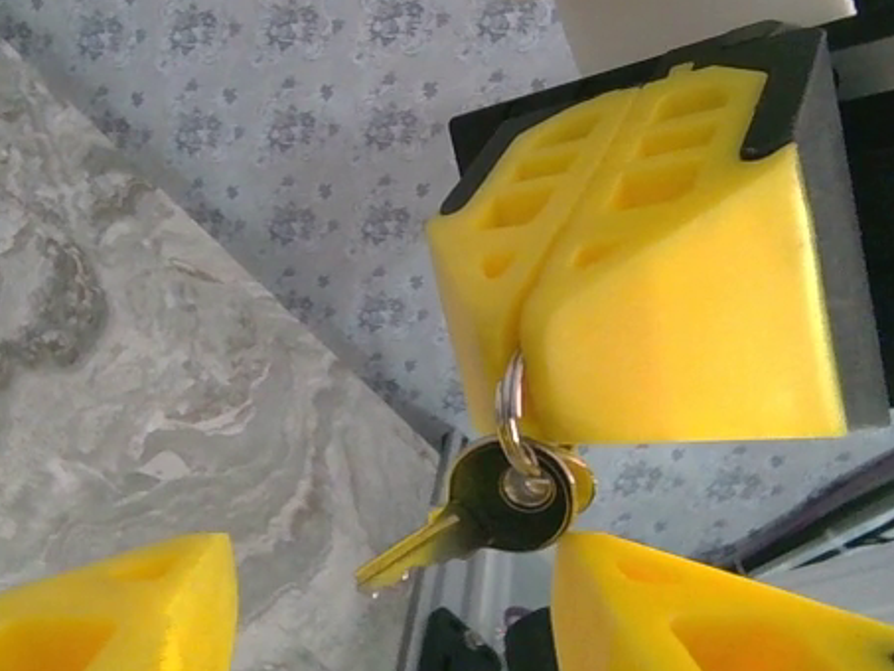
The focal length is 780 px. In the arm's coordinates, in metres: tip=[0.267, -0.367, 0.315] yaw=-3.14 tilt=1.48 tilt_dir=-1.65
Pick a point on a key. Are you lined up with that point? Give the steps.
Key: pixel (480, 518)
Where the gripper would land if lowered vertically: (393, 574)
Error right in the image ≈ 0.005 m
Error up in the image ≈ 0.005 m
Image right, in the arm's axes = (cos(yaw), sin(yaw)) = (cos(-3.14), sin(-3.14)) = (-1.000, -0.002)
Image up, in the arm's axes = (-sin(yaw), cos(yaw)) = (0.002, -1.000)
Move = error right × image right + error up × image up = 0.005 × (-1.000, -0.002) + 0.005 × (0.002, -1.000) = (-0.005, -0.005) m
New position = tip + move = (0.267, -0.367) + (-0.005, -0.005) = (0.262, -0.372) m
Length of the move = √((-0.005)² + (-0.005)²) = 0.007 m
Lined up (within 0.02 m)? 0.007 < 0.02, so yes
